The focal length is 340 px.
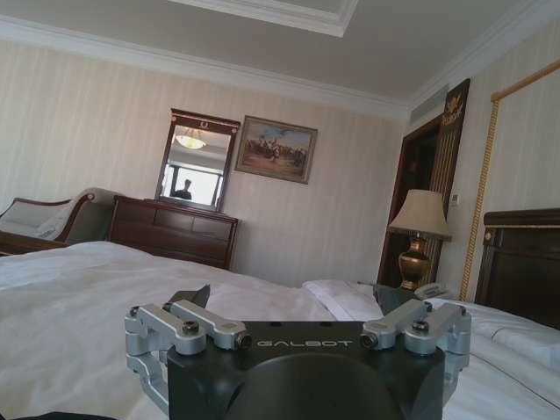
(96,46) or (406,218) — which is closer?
(406,218)

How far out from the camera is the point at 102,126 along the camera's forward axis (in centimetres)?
361.7

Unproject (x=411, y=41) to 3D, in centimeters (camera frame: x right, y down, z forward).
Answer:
(103.0, -132.0, 269.8)

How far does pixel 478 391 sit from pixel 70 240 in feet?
10.392

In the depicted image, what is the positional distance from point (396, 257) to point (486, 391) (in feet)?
10.467

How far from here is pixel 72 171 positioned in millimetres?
3577

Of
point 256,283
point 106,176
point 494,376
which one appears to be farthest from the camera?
point 106,176

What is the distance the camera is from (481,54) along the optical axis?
2521 mm

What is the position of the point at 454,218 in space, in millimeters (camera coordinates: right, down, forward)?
(1237, 60, 2442)

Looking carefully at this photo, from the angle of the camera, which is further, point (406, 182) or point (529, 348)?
point (406, 182)

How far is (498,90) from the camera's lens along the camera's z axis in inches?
87.85

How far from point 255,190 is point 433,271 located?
75.43 inches

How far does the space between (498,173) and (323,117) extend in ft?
6.678

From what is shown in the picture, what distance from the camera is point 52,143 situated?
3.579m

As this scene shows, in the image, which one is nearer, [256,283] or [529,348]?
[529,348]

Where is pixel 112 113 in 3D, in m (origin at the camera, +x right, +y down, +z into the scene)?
(-1.781, -1.025, 3.629)

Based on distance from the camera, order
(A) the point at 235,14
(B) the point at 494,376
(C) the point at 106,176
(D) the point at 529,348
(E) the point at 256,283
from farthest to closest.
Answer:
(C) the point at 106,176 → (A) the point at 235,14 → (E) the point at 256,283 → (D) the point at 529,348 → (B) the point at 494,376

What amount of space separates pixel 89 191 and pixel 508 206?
3.040 meters

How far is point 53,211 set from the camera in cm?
337.5

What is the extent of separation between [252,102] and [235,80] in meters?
0.295

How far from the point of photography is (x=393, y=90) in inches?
140.49

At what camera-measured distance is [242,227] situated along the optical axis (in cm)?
364.8

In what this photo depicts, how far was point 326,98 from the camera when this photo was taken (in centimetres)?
375.3
